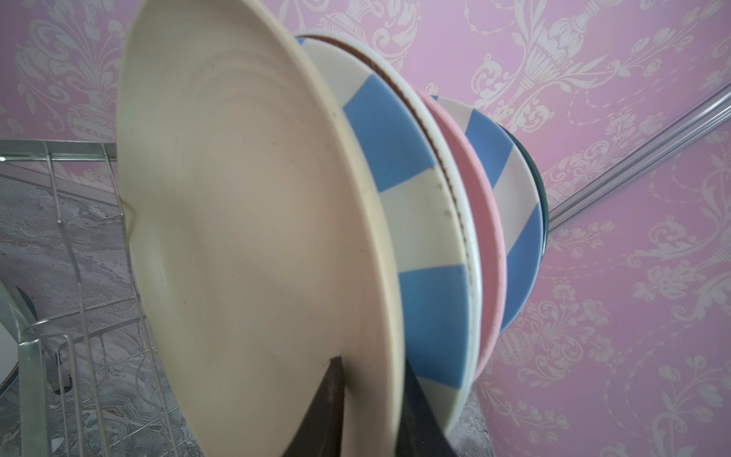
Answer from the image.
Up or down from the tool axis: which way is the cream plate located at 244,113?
up

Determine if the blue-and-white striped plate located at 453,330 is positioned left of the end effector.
no

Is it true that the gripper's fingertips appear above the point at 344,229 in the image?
no

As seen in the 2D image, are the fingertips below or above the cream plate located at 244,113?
below

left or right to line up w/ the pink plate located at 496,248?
right

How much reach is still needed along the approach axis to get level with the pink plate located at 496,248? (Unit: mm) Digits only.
27

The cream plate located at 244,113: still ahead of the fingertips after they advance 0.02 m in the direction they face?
yes

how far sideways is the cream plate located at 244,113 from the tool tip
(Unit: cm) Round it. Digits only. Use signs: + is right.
-5

